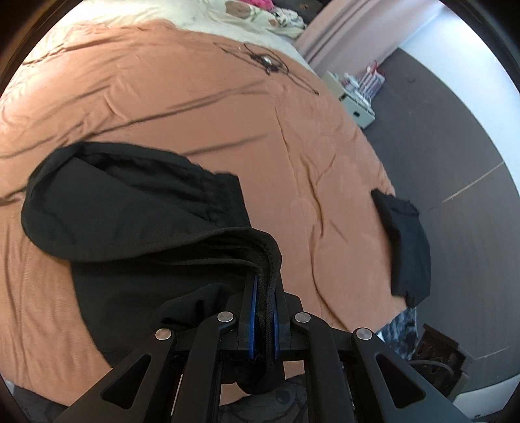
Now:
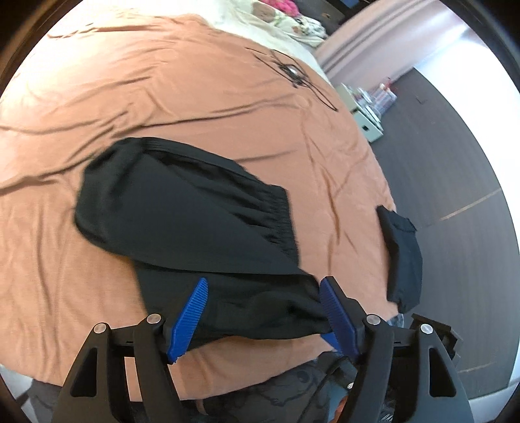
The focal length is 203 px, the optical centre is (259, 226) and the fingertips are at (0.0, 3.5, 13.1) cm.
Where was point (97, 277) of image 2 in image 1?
[49, 287]
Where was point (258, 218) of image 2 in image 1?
[201, 211]
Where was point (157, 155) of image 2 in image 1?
[98, 158]
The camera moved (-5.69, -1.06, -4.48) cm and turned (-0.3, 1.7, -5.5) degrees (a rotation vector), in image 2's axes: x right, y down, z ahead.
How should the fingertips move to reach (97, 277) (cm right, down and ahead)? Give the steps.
In image 1: (49, 287)
Lens distortion: too large to triangulate
Depth ≈ 14.5 cm
Right of the camera ≈ -15.9 cm
Down from the camera ≈ 5.0 cm
Offset = (right, down, depth) − fingertips = (-15.9, 5.0, 14.5) − (0.0, 3.5, 13.1) = (-15.9, 1.5, 1.4) cm
Would the fingertips close on that exact spot? no
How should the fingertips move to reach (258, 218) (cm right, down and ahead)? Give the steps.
In image 1: (201, 211)
Lens distortion: small
Without the rotation = (201, 211) rotated by (0.3, -1.7, 5.5) degrees = (196, 204)
Disparity in x = 196 − 258 = -62 px
Pixels from centre = 196 − 259 = -63 px
Depth = (focal length × move right − pixels from centre × move ahead) ÷ disparity = (203 × (-5.69) − (-63) × (-4.48)) ÷ (-62) = (-1155.07 − 282.24) ÷ (-62) = -1437.31 ÷ (-62) = 23.2 cm
Right of the camera = (x − centre x) × depth ÷ focal length = (258 − 259) × 23.2 ÷ 203 = -0.1 cm
Down from the camera = (y − centre y) × depth ÷ focal length = (218 − 226) × 23.2 ÷ 203 = -0.9 cm
Offset = (right, down, depth) − fingertips = (-0.1, -0.9, 23.2) − (0.0, 3.5, 13.1) = (-0.1, -4.4, 10.1) cm
Would the fingertips close on that exact spot? no
